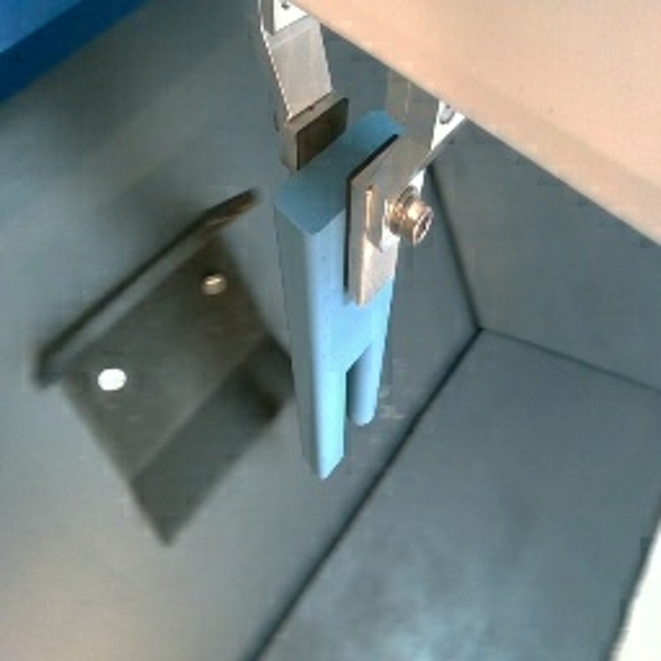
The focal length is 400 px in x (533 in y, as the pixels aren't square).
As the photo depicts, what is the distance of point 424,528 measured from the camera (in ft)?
1.139

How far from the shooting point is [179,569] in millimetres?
274

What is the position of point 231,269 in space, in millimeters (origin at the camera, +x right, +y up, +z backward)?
(-63, 31, -276)

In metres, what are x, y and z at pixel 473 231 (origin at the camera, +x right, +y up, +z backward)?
(0.149, 0.073, -0.396)

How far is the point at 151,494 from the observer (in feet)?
0.796

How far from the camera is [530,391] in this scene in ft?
1.343

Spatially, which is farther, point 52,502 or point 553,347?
point 553,347

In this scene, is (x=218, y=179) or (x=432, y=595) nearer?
(x=218, y=179)

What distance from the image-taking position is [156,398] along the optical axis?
253mm

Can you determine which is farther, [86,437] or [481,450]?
[481,450]

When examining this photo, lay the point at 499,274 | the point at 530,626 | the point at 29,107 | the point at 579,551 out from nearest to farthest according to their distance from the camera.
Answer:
the point at 29,107
the point at 530,626
the point at 579,551
the point at 499,274

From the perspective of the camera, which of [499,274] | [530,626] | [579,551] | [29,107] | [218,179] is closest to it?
[29,107]

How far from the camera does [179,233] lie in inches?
10.29

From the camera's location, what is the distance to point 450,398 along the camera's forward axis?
1.304 feet

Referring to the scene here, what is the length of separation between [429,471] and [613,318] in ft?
0.741

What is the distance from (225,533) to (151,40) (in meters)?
0.252

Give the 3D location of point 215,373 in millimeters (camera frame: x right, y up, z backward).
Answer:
(-73, -22, -273)

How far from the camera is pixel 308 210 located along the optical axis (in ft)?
0.410

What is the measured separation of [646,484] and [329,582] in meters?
0.313

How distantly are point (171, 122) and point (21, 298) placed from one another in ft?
0.381

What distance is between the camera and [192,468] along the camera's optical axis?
0.250 meters

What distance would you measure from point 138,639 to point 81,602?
42mm

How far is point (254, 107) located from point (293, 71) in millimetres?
179
